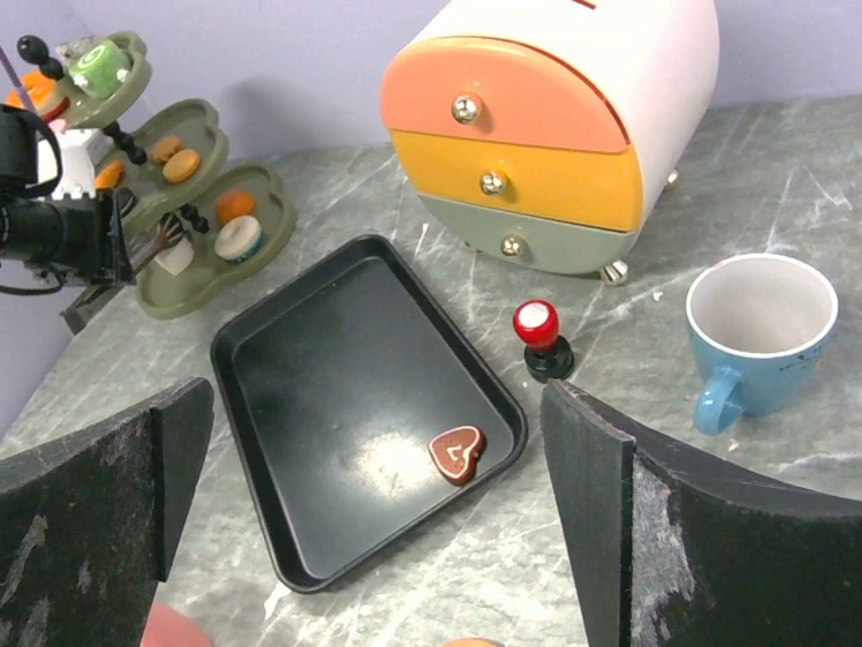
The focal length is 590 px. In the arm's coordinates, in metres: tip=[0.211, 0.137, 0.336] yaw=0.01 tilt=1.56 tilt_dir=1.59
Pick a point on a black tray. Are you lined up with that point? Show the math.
Black tray: at (352, 374)
Spot straight below the gripper: (571, 644)
Offset right in the image ~ -0.174 m
Offset up in the image ~ 0.257 m
Image right, in the arm's axes = (cos(yaw), sin(yaw)) = (cos(0.01), sin(0.01)) = (1.000, 0.010)
Image up, in the arm's axes = (-sin(yaw), cos(yaw)) = (-0.010, 1.000)
Move = offset right * image right + offset up * image up = -0.174 * (1.000, 0.010) + 0.257 * (-0.010, 1.000) = (-0.177, 0.255) m
Goal = tip + move = (0.211, 0.137) + (-0.177, 0.255) = (0.034, 0.392) m
Distance to move = sqrt((-0.177)**2 + 0.255**2) = 0.310 m
Lined up (within 0.02 m)? 0.310 >= 0.02, so no
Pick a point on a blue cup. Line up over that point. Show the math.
Blue cup: at (761, 306)
Spot straight below the gripper: (571, 644)
Offset right in the image ~ 0.175 m
Offset up in the image ~ 0.187 m
Image right, in the arm's axes = (cos(yaw), sin(yaw)) = (cos(0.01), sin(0.01)) = (1.000, 0.010)
Image up, in the arm's axes = (-sin(yaw), cos(yaw)) = (-0.010, 1.000)
Move = offset right * image right + offset up * image up = 0.175 * (1.000, 0.010) + 0.187 * (-0.010, 1.000) = (0.173, 0.189) m
Goal = tip + move = (0.211, 0.137) + (0.173, 0.189) = (0.384, 0.326) m
Distance to move = sqrt(0.173**2 + 0.189**2) = 0.256 m
Lined up to begin with (within 0.02 m)? 0.256 >= 0.02, so no
